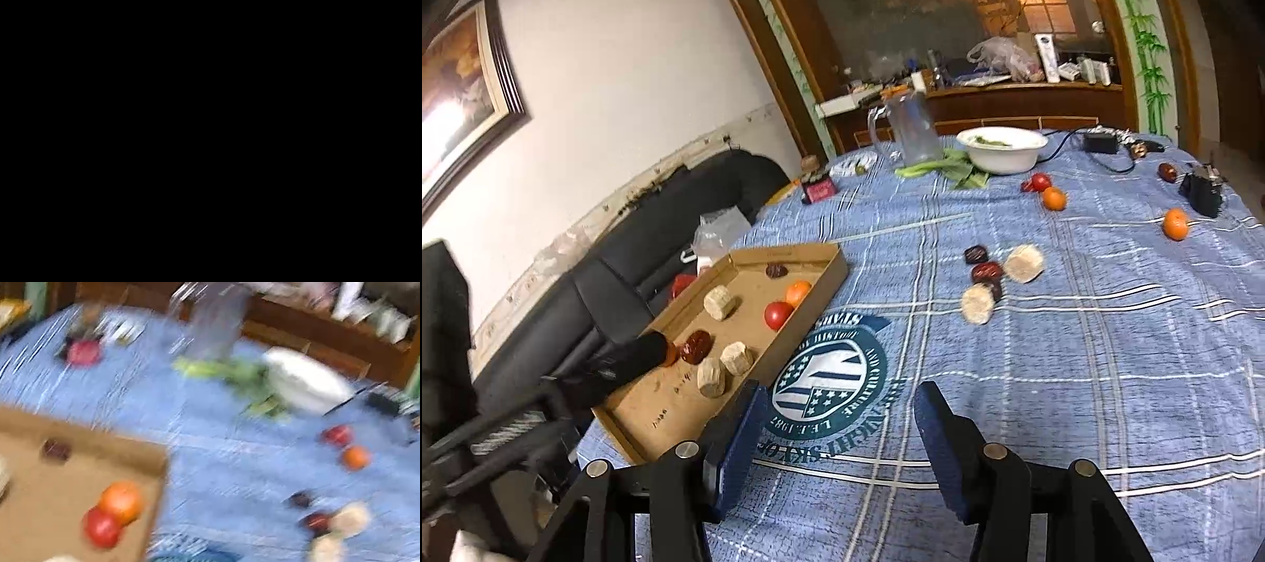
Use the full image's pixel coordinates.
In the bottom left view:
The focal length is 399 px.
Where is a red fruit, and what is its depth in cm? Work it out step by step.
Pixel: (102, 528)
Edges: (84, 516), (117, 543)
Size in the image = √((117 − 84)² + (543 − 516)²) = 43 px
True size ≈ 3.1 cm
Distance = focal length × true size ÷ size in the image = 399 × 3.1 ÷ 43 = 28.8 cm
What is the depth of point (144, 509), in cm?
34.0
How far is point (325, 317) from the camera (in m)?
1.034
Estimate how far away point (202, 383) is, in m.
0.584
